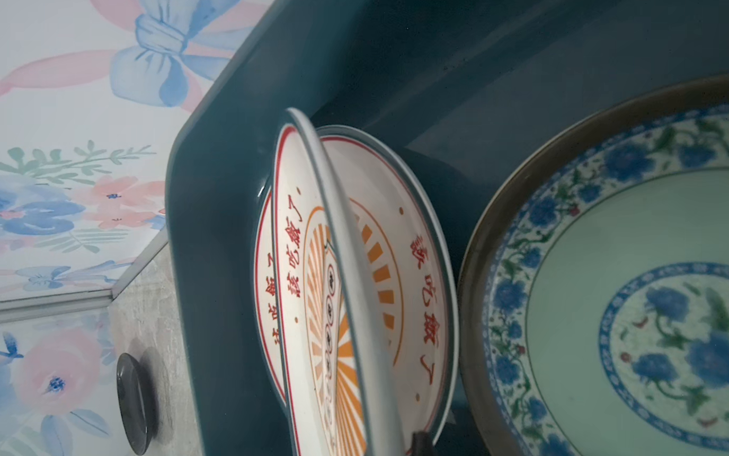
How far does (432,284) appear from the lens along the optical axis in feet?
0.492

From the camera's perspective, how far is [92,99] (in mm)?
292

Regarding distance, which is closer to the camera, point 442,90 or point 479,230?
point 479,230

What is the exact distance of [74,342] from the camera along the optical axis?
0.724m

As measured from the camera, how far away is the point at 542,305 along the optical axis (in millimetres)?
135

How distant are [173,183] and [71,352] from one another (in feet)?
2.247

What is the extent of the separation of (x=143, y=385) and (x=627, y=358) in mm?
628

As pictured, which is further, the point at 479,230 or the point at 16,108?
the point at 16,108

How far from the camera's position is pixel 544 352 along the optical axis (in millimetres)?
134

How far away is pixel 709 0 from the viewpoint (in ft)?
0.370

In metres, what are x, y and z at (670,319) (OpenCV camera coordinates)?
(0.099, 0.028, 0.107)

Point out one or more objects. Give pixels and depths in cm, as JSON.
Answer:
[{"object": "teal-patterned plate", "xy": [703, 335], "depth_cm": 10.1}]

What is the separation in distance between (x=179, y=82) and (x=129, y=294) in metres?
0.451

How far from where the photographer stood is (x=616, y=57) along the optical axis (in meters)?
0.130

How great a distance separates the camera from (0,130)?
0.976ft

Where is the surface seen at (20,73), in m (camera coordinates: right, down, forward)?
(-0.224, -0.094, 0.257)

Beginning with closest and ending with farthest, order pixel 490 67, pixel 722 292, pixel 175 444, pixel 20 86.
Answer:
pixel 722 292 < pixel 490 67 < pixel 20 86 < pixel 175 444

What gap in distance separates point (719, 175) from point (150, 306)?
618 mm
